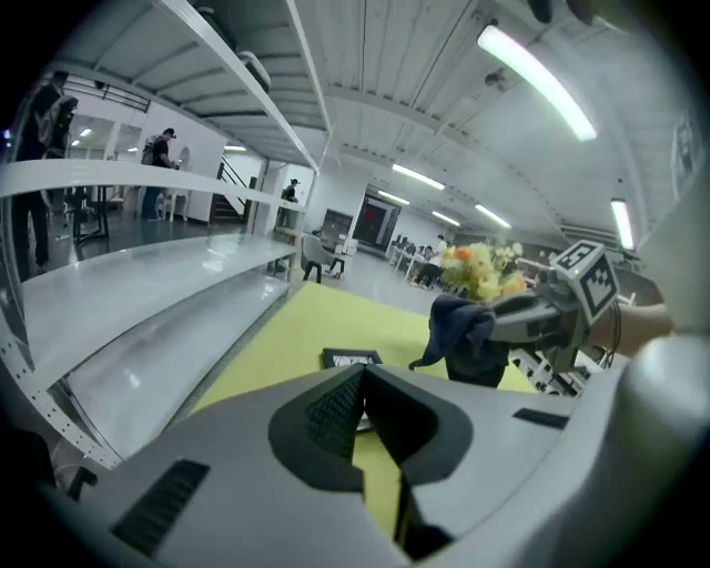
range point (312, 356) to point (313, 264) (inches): 45.8
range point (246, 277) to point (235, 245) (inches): 26.9
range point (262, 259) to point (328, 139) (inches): 54.6
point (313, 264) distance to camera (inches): 54.4
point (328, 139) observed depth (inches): 54.5
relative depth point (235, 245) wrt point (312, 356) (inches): 32.5
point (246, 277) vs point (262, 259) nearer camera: point (262, 259)
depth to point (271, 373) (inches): 9.0
